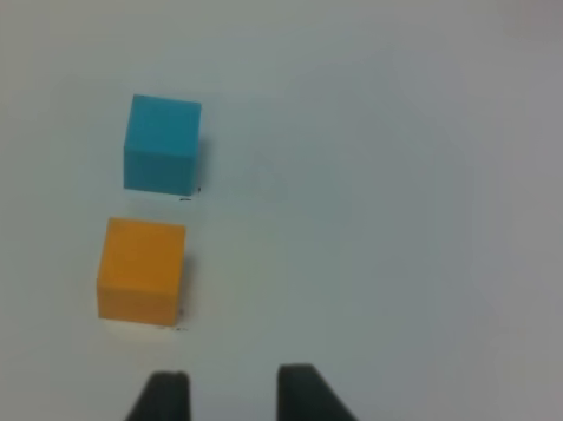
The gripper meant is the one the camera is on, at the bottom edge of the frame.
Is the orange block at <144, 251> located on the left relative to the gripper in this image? yes
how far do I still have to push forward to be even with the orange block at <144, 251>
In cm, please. approximately 22.6 centimeters
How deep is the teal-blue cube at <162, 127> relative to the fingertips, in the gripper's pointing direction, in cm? approximately 29.2 centimeters
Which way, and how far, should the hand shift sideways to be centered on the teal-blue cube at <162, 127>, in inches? 0.9 inches left
